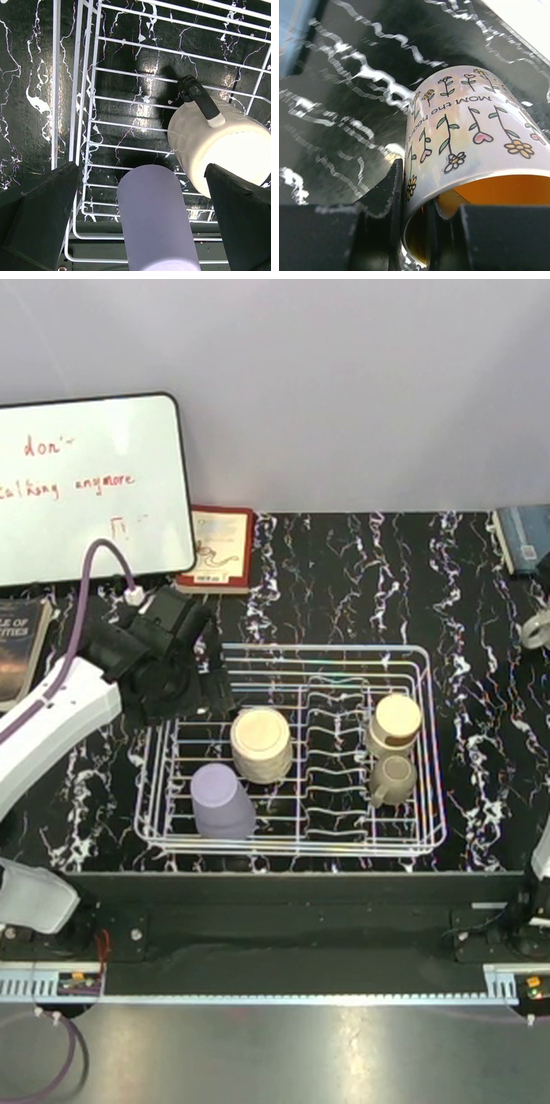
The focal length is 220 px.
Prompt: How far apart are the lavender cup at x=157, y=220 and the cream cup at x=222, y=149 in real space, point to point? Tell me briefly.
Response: ~8.9 cm

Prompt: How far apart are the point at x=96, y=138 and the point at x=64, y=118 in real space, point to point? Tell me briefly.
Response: ~4.6 cm

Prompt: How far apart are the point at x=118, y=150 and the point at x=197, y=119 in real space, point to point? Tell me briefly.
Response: ~12.7 cm

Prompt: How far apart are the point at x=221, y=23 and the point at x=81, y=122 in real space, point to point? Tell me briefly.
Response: ~19.6 cm

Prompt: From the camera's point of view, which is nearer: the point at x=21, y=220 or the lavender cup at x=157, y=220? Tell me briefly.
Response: That's the point at x=21, y=220.

